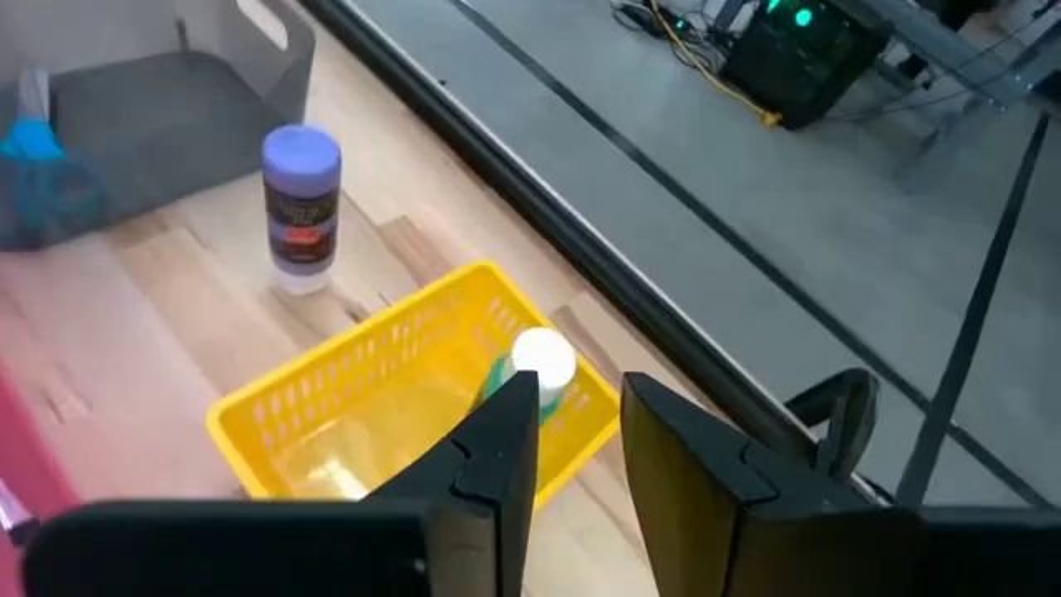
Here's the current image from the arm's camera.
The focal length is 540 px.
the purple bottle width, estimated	3.2 centimetres.
